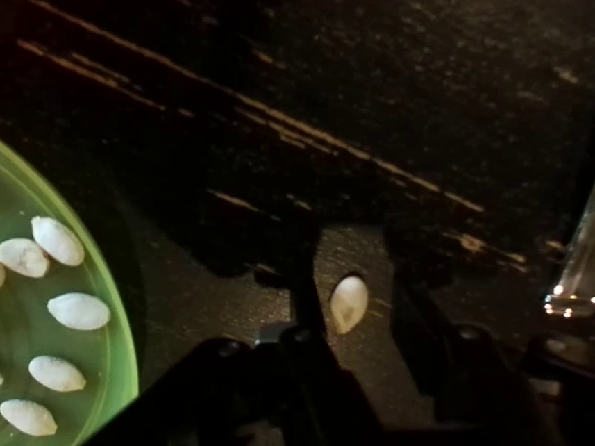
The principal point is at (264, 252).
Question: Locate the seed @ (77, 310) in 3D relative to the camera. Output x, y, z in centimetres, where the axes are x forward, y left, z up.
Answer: (16.8, 6.2, -1.9)

